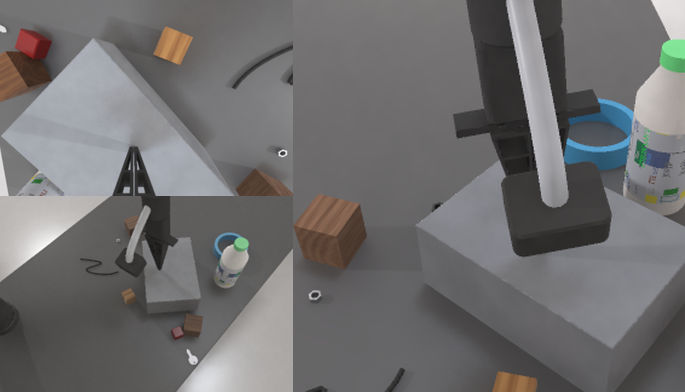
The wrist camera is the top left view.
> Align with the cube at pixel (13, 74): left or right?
left
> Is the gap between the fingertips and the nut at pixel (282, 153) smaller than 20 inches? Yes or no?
Yes.
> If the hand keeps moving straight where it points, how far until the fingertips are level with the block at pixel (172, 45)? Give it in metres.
0.044
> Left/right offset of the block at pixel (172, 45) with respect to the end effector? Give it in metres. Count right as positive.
+0.038
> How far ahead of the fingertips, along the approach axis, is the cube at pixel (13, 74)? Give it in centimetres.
4.4
